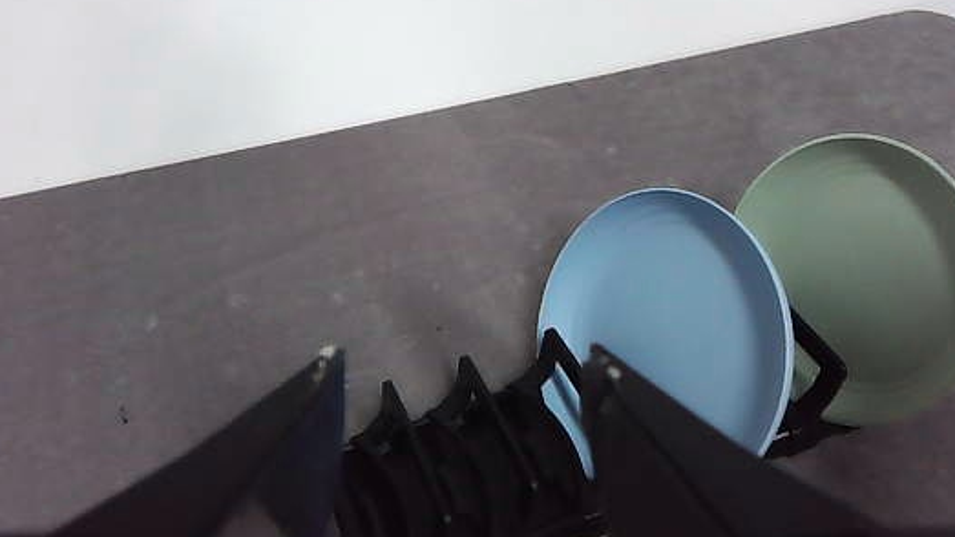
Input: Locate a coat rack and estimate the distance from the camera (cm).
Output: I don't see any coat rack in this image.
Input: How far do I shift left or right to line up with the rack near column 461, row 470?
Output: From here, 0.3 cm to the left.
